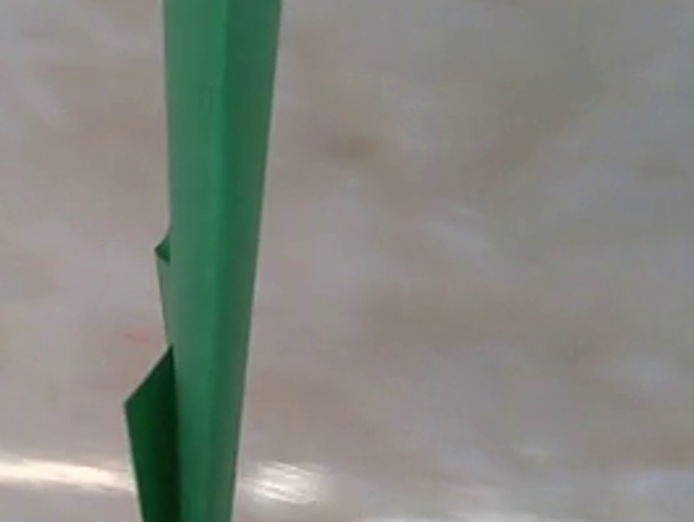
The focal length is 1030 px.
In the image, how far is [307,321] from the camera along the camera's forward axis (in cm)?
27.7

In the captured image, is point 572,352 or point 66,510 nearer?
point 66,510

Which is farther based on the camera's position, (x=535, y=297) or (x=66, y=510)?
(x=535, y=297)

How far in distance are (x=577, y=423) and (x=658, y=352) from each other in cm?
2.9

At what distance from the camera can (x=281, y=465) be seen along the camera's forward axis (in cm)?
26.9

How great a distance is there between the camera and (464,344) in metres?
0.28

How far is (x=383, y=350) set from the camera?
10.98 inches

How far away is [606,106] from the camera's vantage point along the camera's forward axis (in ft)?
0.99

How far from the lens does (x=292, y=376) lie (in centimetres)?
27.4

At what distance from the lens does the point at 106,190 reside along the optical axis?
275 mm

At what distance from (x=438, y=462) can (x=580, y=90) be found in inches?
4.30

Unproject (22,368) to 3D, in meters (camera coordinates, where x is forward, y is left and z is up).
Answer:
(0.263, 0.086, -0.028)

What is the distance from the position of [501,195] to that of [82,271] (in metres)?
0.12

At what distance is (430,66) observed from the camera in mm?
295

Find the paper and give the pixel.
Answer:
(218, 129)

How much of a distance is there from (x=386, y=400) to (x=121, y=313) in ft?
0.24

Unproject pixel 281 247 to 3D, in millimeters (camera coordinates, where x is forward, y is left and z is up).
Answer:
(280, 18, 3)
